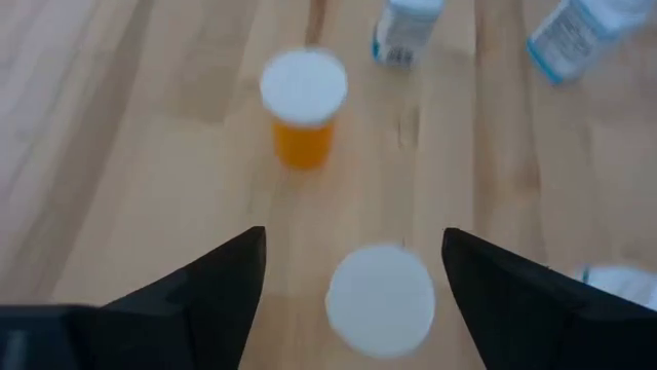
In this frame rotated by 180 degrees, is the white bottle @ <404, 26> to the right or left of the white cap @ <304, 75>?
left
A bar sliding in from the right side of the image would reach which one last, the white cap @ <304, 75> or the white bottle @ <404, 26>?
the white cap
